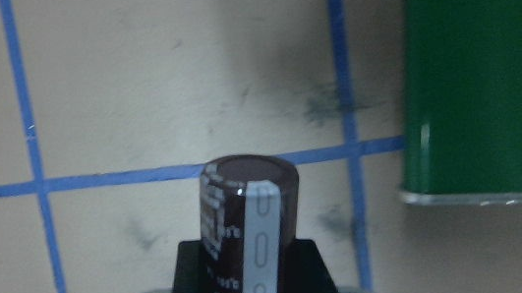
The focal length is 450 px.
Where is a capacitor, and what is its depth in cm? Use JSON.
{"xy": [248, 191], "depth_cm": 13.0}
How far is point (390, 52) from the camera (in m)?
0.310
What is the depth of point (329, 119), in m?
0.322
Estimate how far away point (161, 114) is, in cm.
33.8
